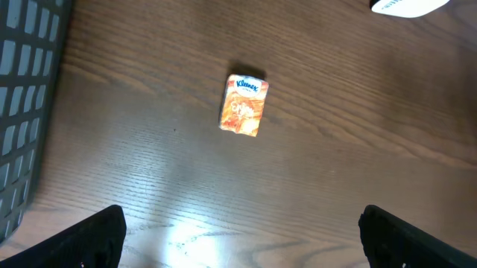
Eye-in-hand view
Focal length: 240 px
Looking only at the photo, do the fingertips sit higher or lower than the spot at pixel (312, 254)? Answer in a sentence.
In the photo, the fingertips appear higher than the spot at pixel (312, 254).
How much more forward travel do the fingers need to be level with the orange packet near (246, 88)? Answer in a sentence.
Depth-wise, along the approach, the orange packet near (246, 88) lies in front of the fingers by 23.4cm.
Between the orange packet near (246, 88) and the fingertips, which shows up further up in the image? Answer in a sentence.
The orange packet near (246, 88) is further up in the image.
